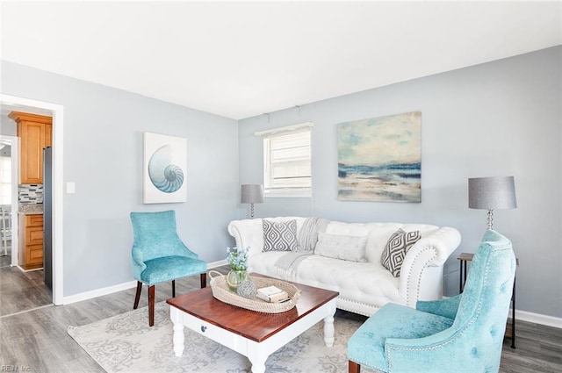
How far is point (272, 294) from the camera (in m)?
2.053
